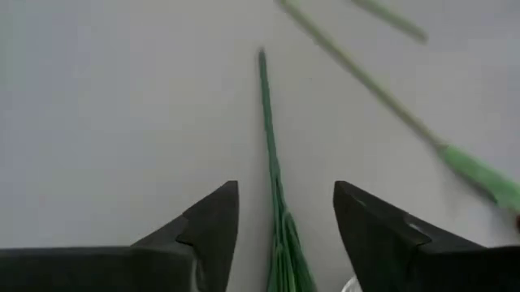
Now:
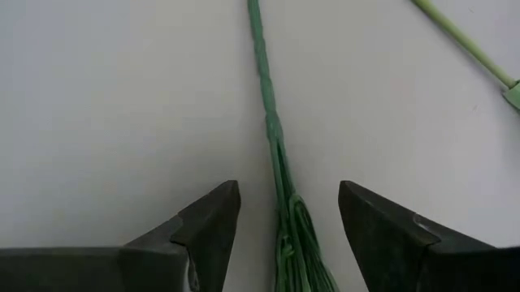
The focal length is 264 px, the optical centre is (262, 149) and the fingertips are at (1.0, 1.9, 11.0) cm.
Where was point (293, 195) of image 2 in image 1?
[285, 211]
